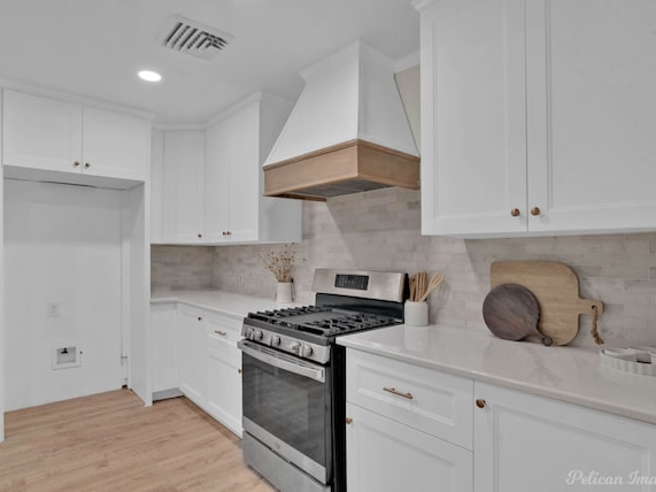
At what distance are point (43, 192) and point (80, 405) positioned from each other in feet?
5.81

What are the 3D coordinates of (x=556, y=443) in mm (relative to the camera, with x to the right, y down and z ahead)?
(678, 585, 1229)

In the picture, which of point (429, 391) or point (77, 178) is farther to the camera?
point (77, 178)

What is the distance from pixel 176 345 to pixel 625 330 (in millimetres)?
3141

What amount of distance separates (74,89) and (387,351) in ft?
9.01

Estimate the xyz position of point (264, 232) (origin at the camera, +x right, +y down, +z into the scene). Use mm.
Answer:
(-456, -95, 2977)

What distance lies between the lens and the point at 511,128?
156cm

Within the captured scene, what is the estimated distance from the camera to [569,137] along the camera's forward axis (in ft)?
4.65

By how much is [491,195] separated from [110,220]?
3328 mm

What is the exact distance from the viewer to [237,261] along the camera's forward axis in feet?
13.1

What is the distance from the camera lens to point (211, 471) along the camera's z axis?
7.80 ft

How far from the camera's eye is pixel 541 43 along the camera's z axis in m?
1.48

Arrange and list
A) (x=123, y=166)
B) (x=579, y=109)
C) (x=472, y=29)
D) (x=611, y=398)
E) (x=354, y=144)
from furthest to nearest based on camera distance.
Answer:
(x=123, y=166)
(x=354, y=144)
(x=472, y=29)
(x=579, y=109)
(x=611, y=398)

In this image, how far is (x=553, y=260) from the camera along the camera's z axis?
180 centimetres

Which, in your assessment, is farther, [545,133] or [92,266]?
[92,266]

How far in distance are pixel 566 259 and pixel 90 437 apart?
10.1 feet

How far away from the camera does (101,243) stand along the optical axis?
3663 mm

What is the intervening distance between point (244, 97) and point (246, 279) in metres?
1.64

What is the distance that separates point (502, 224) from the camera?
5.23 feet

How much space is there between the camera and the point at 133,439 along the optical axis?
2.77 metres

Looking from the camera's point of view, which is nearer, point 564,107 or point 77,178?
point 564,107

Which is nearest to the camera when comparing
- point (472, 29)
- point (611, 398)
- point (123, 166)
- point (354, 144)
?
point (611, 398)

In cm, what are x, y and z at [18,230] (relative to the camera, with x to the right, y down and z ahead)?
(-248, -12, 331)
